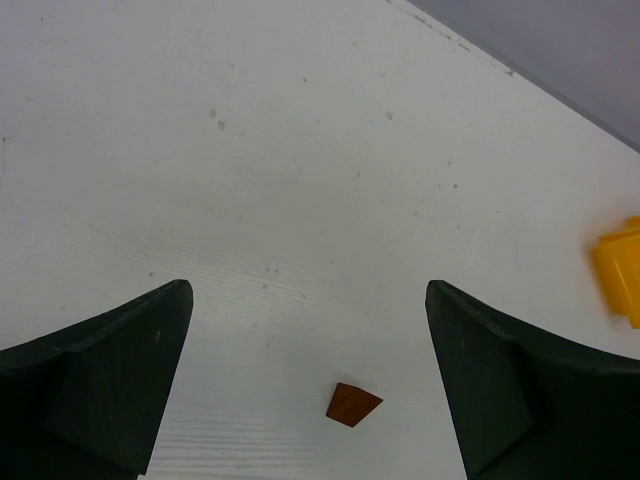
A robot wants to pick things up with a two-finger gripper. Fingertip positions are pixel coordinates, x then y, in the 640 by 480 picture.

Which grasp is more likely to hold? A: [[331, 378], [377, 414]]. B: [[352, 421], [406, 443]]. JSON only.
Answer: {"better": "A", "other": "slips"}

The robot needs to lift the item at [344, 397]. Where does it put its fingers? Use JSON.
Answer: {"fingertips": [[323, 383], [381, 417]]}

